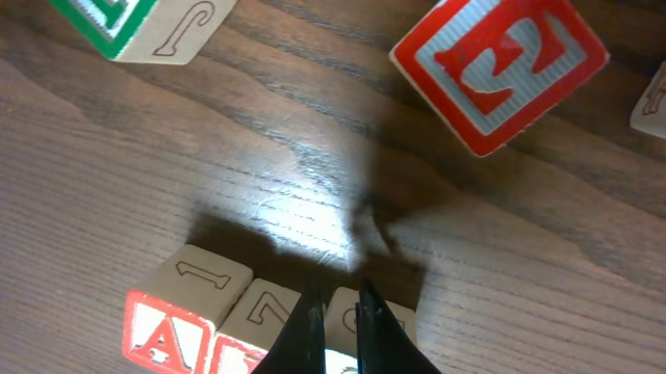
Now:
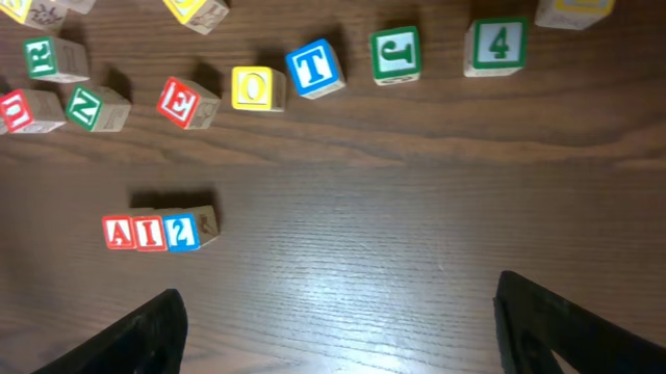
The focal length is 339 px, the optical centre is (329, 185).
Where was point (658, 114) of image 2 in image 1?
out of view
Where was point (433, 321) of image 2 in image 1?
out of view
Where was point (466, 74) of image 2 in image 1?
out of view
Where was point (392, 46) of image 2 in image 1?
out of view
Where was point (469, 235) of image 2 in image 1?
out of view
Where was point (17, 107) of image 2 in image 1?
out of view
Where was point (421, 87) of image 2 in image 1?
out of view
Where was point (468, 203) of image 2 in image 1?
out of view
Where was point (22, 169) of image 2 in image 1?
out of view
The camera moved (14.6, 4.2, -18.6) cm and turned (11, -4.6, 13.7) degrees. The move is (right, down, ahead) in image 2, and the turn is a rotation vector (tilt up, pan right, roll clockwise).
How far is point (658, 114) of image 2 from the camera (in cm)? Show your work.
Match in image 1: out of view, so can't triangulate
Depth ~ 21.8 cm
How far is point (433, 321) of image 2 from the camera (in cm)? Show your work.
Match in image 1: out of view, so can't triangulate
Depth ~ 26.9 cm
